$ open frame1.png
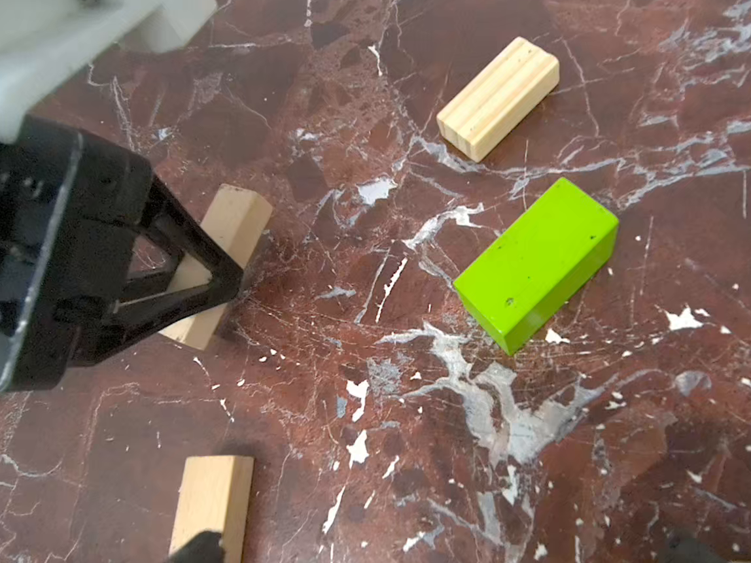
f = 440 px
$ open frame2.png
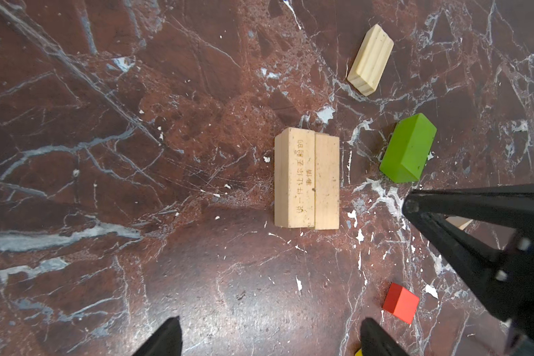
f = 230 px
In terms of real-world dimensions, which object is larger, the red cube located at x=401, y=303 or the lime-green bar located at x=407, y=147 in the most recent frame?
lime-green bar
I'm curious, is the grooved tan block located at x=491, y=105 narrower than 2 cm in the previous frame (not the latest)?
No
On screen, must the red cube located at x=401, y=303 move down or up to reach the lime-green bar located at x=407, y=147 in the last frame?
up
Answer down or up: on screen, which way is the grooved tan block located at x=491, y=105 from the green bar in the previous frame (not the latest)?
up
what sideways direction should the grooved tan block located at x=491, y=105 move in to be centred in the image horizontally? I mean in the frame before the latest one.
left
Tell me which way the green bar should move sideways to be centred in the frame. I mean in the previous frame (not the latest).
left
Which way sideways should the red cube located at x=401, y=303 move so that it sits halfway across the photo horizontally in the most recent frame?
left
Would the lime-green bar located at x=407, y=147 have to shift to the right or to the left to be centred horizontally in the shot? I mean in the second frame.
left
